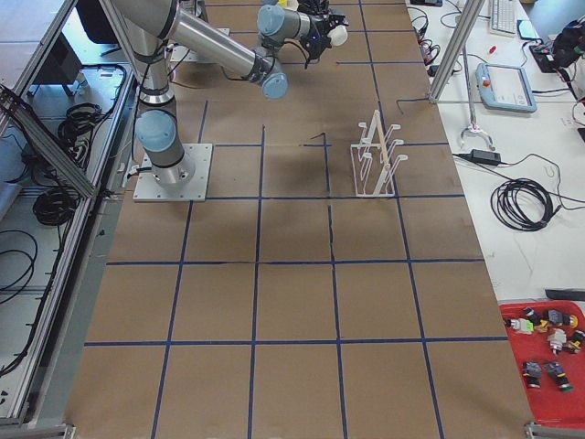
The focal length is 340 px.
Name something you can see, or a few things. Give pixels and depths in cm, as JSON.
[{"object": "aluminium frame post", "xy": [468, 20], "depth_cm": 110.3}, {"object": "white cup drying rack", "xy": [375, 168], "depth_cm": 123.6}, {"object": "coiled black cable", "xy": [521, 203], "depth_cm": 124.4}, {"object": "reacher grabber tool", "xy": [473, 129], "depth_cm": 141.7}, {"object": "black power adapter", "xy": [489, 157], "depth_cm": 133.9}, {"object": "white keyboard", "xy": [503, 20], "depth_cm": 176.5}]
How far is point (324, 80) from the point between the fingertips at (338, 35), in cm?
34.3
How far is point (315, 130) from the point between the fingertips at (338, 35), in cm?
34.3
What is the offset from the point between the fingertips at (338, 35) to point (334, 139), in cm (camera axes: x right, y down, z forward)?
0.5, 32.0, 16.2
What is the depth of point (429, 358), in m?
0.922
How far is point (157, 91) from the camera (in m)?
1.043
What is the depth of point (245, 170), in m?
1.246
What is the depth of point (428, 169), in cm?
123.7
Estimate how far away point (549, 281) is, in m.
1.097
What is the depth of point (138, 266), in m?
1.061
